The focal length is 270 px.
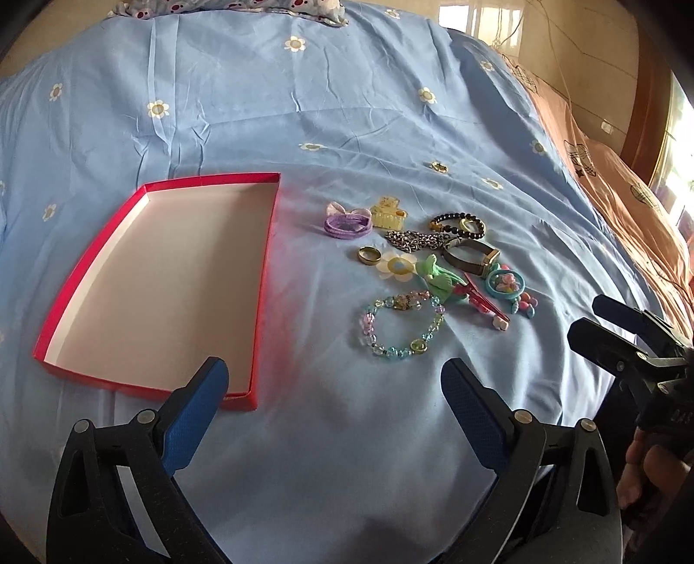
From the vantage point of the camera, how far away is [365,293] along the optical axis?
8.57 inches

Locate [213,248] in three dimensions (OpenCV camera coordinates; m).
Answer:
(-0.123, -0.037, 0.251)

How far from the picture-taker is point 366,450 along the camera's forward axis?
0.129m

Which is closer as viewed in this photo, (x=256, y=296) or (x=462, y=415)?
(x=462, y=415)

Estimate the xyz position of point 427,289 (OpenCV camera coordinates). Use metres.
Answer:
(0.080, 0.004, 0.224)

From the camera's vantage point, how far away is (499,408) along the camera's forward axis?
0.068 meters

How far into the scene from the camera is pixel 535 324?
7.59 inches

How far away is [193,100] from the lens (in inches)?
15.11

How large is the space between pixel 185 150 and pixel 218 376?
1.600 ft

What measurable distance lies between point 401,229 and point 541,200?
0.432m

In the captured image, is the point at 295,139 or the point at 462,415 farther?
the point at 295,139

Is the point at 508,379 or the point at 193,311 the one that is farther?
the point at 193,311

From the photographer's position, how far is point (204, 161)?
0.385 m

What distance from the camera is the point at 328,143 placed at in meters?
0.444

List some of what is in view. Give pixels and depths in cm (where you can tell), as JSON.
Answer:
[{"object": "watch", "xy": [470, 256], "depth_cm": 26.1}, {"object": "shallow red box", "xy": [265, 241]}, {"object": "purple hair tie", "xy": [348, 226]}, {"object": "small gold ring", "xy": [438, 165]}, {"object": "silver chain", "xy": [411, 241]}, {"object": "pastel bead bracelet", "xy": [401, 322]}]

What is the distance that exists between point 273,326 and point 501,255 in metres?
0.256

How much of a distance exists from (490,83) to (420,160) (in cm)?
44.1

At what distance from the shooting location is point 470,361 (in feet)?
0.538
